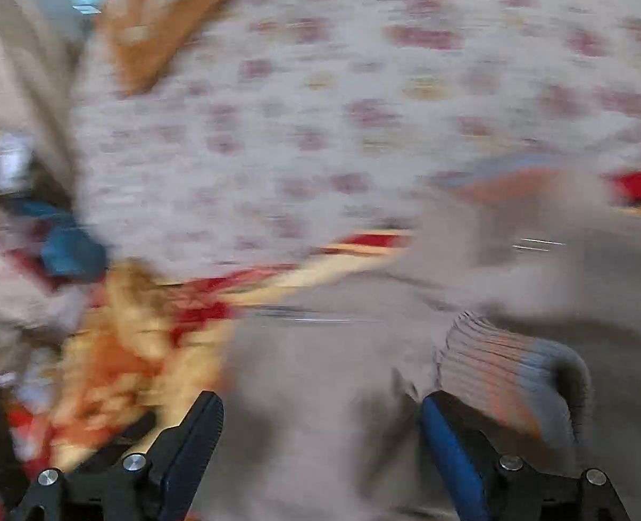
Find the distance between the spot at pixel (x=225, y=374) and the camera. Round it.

Approx. 27 cm

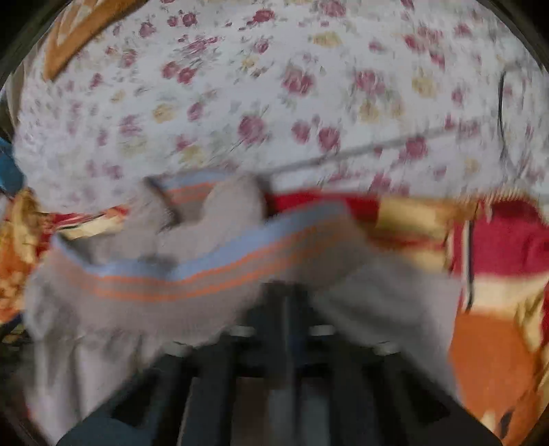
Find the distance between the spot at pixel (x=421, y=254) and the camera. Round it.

Approx. 15 cm

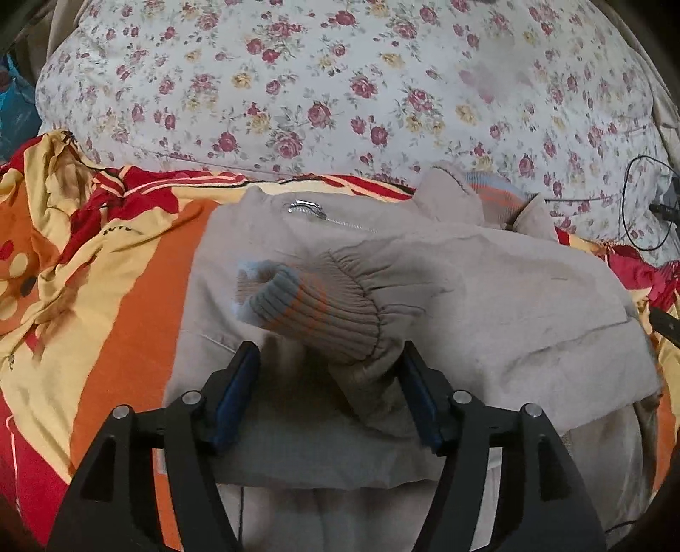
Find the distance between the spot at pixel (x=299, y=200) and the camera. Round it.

Approx. 19 cm

